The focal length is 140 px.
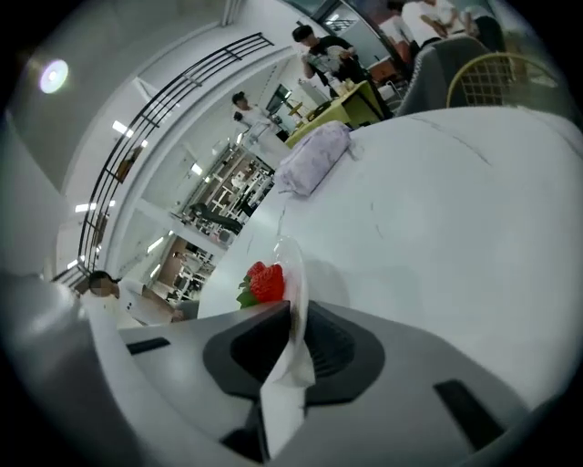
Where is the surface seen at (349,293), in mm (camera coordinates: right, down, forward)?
(48, 52, 111)

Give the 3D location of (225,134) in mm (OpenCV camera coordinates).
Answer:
(-1993, -2867, 3220)

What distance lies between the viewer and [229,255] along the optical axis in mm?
463

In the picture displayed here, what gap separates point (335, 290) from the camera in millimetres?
122

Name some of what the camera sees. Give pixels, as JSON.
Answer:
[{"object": "strawberry", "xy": [265, 281]}]

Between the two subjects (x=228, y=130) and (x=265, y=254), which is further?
(x=228, y=130)

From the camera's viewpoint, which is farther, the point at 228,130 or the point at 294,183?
the point at 228,130

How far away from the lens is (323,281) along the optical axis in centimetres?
13.8

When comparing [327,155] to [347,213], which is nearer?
[347,213]

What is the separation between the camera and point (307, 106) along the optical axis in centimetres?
126.5

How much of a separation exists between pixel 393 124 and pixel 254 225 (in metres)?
0.426

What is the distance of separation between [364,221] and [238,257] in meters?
0.346

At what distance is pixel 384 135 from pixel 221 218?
5.451ft

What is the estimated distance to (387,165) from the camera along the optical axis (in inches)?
6.00

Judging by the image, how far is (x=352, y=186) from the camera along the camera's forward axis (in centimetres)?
18.6

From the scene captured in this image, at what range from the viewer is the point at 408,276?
0.271 ft

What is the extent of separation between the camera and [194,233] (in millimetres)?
2426

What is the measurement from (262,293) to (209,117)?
3.851 m
